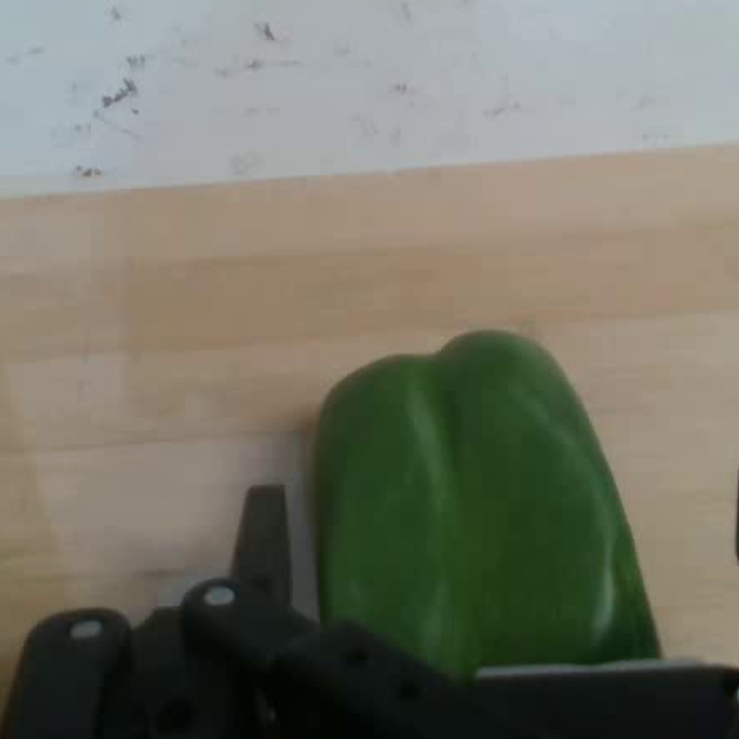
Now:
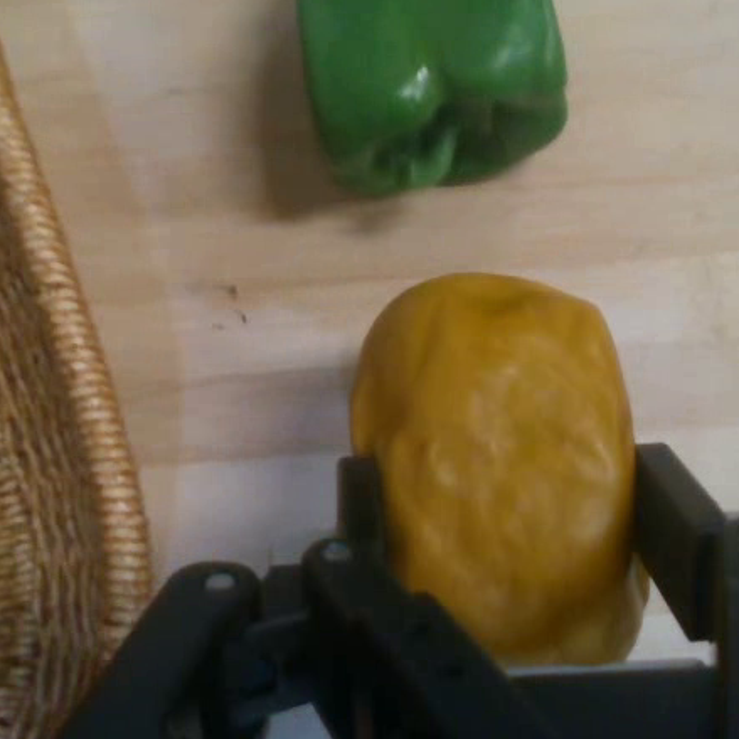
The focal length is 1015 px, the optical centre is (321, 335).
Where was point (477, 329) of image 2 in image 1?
out of view
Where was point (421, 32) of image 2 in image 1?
[490, 629]
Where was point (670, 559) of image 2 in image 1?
on the gripper
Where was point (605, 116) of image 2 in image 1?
[688, 620]
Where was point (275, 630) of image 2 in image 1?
moved
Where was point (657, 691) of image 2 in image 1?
on the gripper
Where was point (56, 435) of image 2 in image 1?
out of view
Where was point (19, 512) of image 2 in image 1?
out of view
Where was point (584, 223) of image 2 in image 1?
out of view
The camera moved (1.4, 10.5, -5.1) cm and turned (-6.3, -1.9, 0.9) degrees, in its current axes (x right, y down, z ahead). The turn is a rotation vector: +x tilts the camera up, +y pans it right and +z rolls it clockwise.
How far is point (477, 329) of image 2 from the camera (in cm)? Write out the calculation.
In image 1: out of view, so can't triangulate
Depth ≈ 18.2 cm
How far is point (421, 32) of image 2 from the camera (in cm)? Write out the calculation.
In image 1: (490, 629)
Lens distortion: small
Corrected for the turn = (490, 629) rotated by (6.3, 1.9, -0.9) degrees = (524, 510)
Shift in y = 510 − 32 = 478 px
Pixels from centre = 510 − 335 = 175 px
Depth = (focal length × move down − pixels from centre × move ahead) ÷ shift = (1015 × 10.5 − 175 × (-5.1)) ÷ 478 = (10657.5 − (-892.5)) ÷ 478 = 11550 ÷ 478 = 24.2 cm
